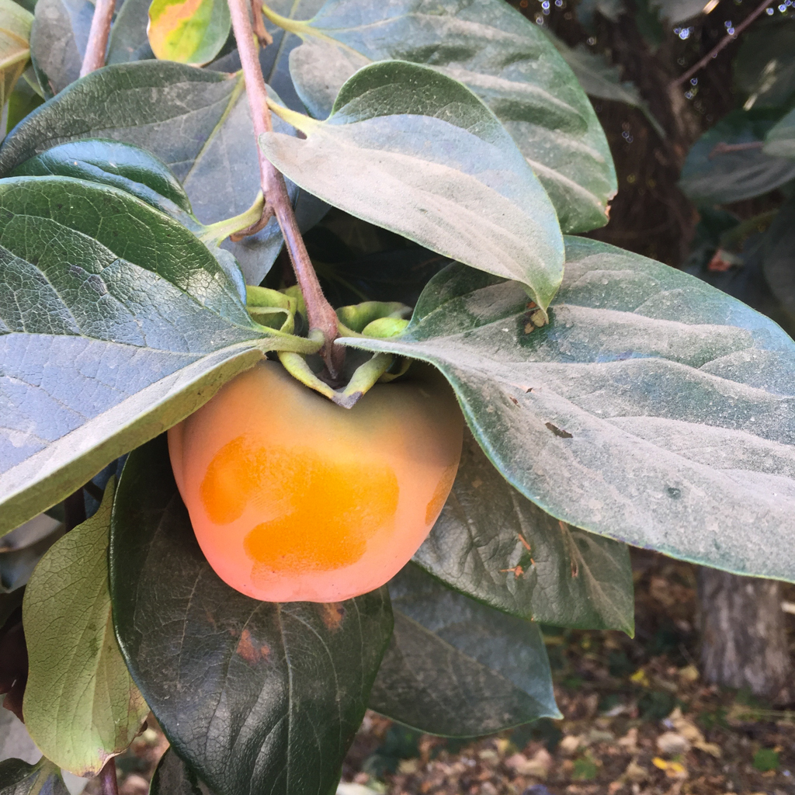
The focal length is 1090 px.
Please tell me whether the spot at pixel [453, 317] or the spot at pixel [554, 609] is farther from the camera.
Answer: spot at pixel [554, 609]
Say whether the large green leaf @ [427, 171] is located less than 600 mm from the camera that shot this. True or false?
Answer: true
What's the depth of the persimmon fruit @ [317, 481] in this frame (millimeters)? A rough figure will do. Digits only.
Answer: 262
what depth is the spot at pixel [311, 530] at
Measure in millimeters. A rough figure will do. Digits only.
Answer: 265
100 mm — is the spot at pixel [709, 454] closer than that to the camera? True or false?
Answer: false
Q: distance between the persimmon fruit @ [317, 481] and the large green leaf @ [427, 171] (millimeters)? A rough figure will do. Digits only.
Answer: 88
